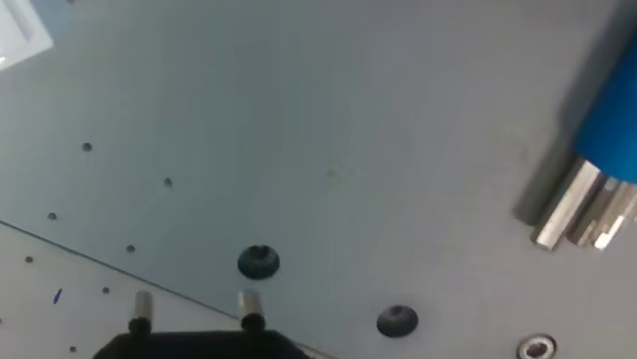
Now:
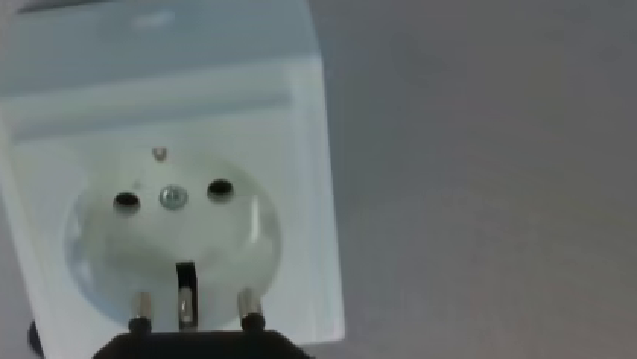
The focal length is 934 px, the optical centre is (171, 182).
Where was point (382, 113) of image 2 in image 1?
out of view
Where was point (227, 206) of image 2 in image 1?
out of view
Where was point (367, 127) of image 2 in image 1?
out of view
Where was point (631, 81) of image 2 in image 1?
out of view
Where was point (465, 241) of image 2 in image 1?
out of view
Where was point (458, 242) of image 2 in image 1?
out of view
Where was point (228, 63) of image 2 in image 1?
out of view
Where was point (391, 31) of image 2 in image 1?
out of view
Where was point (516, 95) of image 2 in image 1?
out of view
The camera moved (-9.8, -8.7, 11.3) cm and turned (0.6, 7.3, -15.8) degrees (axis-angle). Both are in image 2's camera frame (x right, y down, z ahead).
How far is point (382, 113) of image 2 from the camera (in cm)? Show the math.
In image 1: out of view, so can't triangulate
Depth by eye ≈ 21.0 cm
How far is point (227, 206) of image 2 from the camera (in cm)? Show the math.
In image 1: out of view, so can't triangulate
Depth by eye ≈ 18.5 cm
